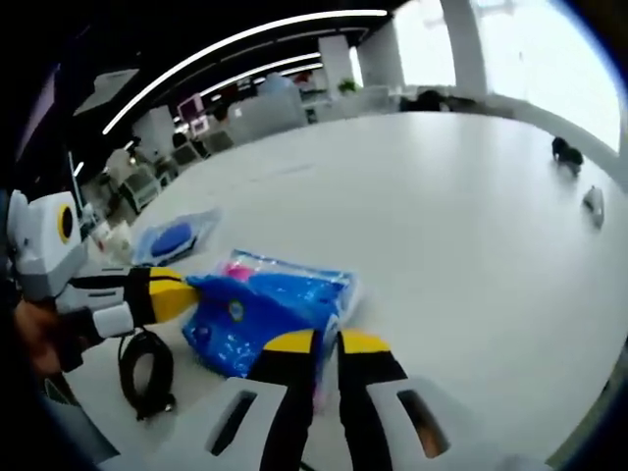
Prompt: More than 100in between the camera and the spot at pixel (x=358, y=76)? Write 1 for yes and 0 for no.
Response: 1

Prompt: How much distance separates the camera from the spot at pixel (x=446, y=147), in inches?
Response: That's 15.9in.

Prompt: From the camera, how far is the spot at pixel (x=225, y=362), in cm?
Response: 12.2cm.

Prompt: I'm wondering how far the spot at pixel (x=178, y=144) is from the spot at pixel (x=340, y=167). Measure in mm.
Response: I'd say 2831mm.

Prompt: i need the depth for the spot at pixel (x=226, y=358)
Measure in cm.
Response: Somewhere near 12.4cm.

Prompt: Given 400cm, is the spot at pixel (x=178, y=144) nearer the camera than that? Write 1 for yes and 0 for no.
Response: 1

